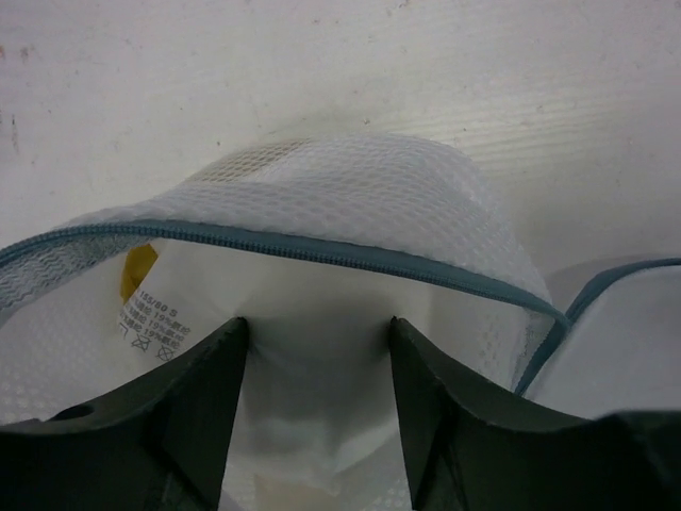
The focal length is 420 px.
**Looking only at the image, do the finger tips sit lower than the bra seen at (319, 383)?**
No.

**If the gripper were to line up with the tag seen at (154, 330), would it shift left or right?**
Left.

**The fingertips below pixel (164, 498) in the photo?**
No.

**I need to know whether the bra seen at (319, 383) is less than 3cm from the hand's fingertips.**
Yes

